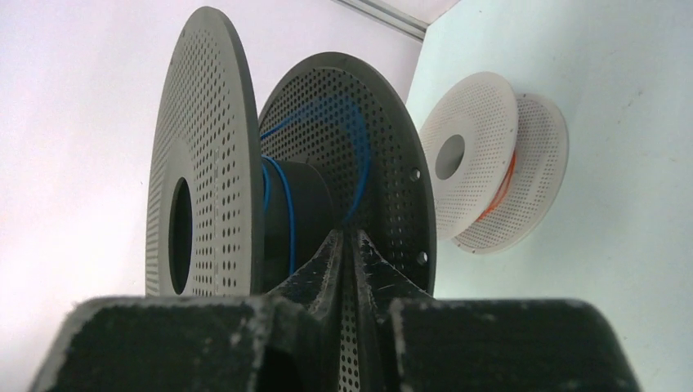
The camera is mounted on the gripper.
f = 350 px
the white spool near column 472, row 114 offset from fingertips along pointing direction:
9.0in
the white spool near column 472, row 114 horizontal side vs hand:
Right
